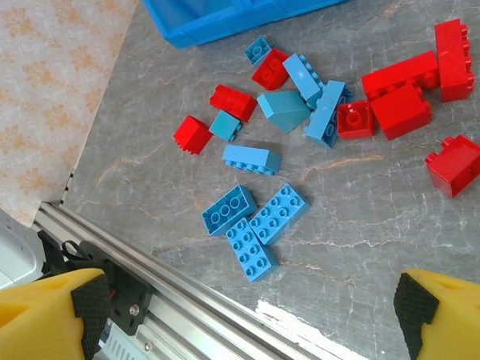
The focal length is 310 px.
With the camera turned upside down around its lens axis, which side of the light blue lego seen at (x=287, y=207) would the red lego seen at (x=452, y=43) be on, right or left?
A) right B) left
B
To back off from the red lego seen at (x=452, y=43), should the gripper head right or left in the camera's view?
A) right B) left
B
